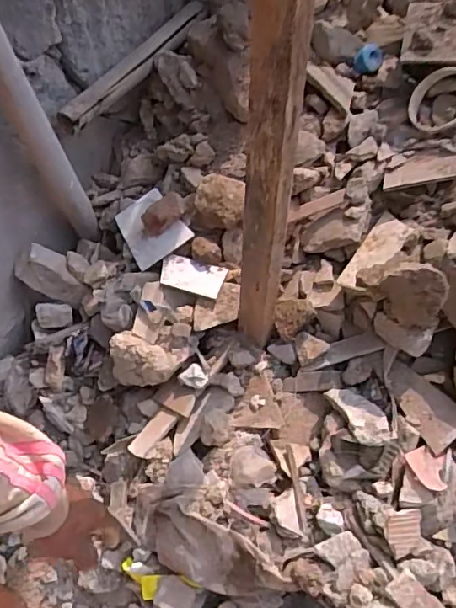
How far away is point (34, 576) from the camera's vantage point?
0.990m

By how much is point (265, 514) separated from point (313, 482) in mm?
98

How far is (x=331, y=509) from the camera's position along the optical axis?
2.715 ft

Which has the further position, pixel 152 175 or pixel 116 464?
pixel 152 175

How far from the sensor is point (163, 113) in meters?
1.309

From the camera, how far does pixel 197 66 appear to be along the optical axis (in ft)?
4.107

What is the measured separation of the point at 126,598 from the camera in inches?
39.03

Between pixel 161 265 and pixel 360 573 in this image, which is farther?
pixel 161 265

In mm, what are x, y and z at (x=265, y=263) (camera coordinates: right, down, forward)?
(62, -66, 868)

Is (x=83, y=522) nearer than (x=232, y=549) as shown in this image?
Yes

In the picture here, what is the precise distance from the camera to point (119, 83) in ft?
3.828

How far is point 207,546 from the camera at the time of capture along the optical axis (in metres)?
0.857

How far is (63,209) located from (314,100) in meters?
0.599

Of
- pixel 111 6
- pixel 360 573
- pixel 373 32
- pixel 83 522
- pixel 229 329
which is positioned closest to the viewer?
pixel 83 522

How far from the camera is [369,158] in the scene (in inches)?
42.58

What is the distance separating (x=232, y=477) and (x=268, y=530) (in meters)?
0.103

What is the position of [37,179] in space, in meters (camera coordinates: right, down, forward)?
(-0.397, -0.258, 1.103)

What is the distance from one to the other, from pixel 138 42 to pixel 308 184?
0.621 m

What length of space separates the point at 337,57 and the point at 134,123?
0.537 meters

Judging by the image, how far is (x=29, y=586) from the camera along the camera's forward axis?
0.983m

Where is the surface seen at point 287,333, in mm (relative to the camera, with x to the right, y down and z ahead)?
(114, 56, 1016)

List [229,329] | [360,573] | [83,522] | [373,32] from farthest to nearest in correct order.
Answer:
[373,32] > [229,329] > [360,573] > [83,522]

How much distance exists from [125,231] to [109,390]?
1.142 ft
